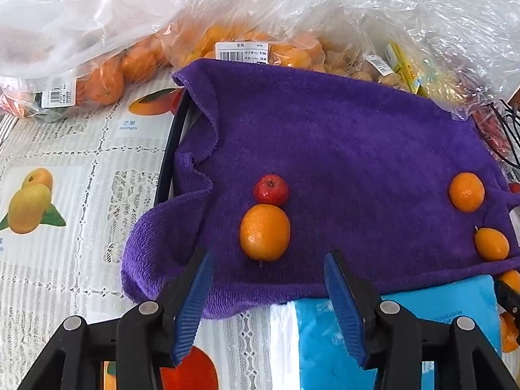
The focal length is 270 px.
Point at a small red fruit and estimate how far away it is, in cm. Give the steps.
Pixel: (272, 188)
Edges: (254, 186), (288, 192)
Apparent span = sqrt((288 - 254)^2 + (192 - 186)^2) = 35 px
Real span ≈ 2.5 cm
Depth = focal length * real span / apparent span = 270 * 2.5 / 35 = 19.3 cm
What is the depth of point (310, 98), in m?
0.263
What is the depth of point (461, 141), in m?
0.261
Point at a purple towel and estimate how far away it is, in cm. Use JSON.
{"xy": [369, 159], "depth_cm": 24.2}
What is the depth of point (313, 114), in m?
0.262
